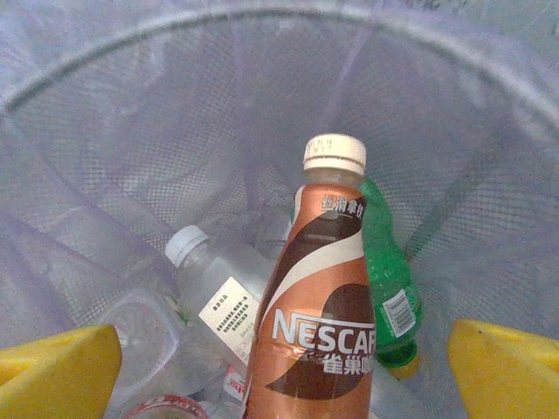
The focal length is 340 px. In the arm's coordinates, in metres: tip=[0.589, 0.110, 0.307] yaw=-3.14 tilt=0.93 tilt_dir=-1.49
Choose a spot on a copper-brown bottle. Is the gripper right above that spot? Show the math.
Copper-brown bottle: at (313, 346)
Going straight down, the gripper lands at: (296, 354)
Gap right in the picture ≈ 0.007 m
Gap up in the picture ≈ 0.003 m
Picture right, in the arm's axes = (cos(yaw), sin(yaw)) = (cos(-3.14), sin(-3.14)) = (-1.000, -0.002)
Picture up, in the arm's axes = (-sin(yaw), cos(yaw)) = (0.002, -1.000)
Move = gap right × picture right + gap up × picture up = 0.007 × (-1.000, -0.002) + 0.003 × (0.002, -1.000) = (-0.007, -0.003) m
New position = tip + move = (0.589, 0.110) + (-0.007, -0.003) = (0.582, 0.107) m
Distance to move = √((-0.007)² + (-0.003)²) = 0.008 m
Lined up (within 0.02 m)? 0.008 < 0.02, so yes
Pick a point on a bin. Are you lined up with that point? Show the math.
Bin: at (158, 117)
Going straight down, the gripper lands at: (296, 354)
Gap right in the picture ≈ -0.079 m
Gap up in the picture ≈ 0.133 m
Picture right, in the arm's axes = (cos(yaw), sin(yaw)) = (cos(-3.14), sin(-3.14)) = (-1.000, -0.002)
Picture up, in the arm's axes = (-sin(yaw), cos(yaw)) = (0.002, -1.000)
Move = gap right × picture right + gap up × picture up = -0.079 × (-1.000, -0.002) + 0.133 × (0.002, -1.000) = (0.079, -0.133) m
New position = tip + move = (0.589, 0.110) + (0.079, -0.133) = (0.668, -0.023) m
Distance to move = √(0.079² + (-0.133)²) = 0.155 m
Lined up (within 0.02 m)? 0.155 ≥ 0.02, so no
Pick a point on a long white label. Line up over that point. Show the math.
Long white label: at (230, 313)
Going straight down, the gripper lands at: (296, 354)
Gap right in the picture ≈ -0.043 m
Gap up in the picture ≈ 0.029 m
Picture right, in the arm's axes = (cos(yaw), sin(yaw)) = (cos(-3.14), sin(-3.14)) = (-1.000, -0.002)
Picture up, in the arm's axes = (-sin(yaw), cos(yaw)) = (0.002, -1.000)
Move = gap right × picture right + gap up × picture up = -0.043 × (-1.000, -0.002) + 0.029 × (0.002, -1.000) = (0.043, -0.029) m
New position = tip + move = (0.589, 0.110) + (0.043, -0.029) = (0.632, 0.081) m
Distance to move = √(0.043² + (-0.029)²) = 0.052 m
Already lined up (within 0.02 m)? 0.052 ≥ 0.02, so no
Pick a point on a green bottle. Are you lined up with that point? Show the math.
Green bottle: at (396, 300)
Going straight down, the gripper lands at: (296, 354)
Gap right in the picture ≈ 0.059 m
Gap up in the picture ≈ 0.037 m
Picture right, in the arm's axes = (cos(yaw), sin(yaw)) = (cos(-3.14), sin(-3.14)) = (-1.000, -0.002)
Picture up, in the arm's axes = (-sin(yaw), cos(yaw)) = (0.002, -1.000)
Move = gap right × picture right + gap up × picture up = 0.059 × (-1.000, -0.002) + 0.037 × (0.002, -1.000) = (-0.059, -0.037) m
New position = tip + move = (0.589, 0.110) + (-0.059, -0.037) = (0.530, 0.073) m
Distance to move = √((-0.059)² + (-0.037)²) = 0.070 m
Lined up (within 0.02 m)? 0.070 ≥ 0.02, so no
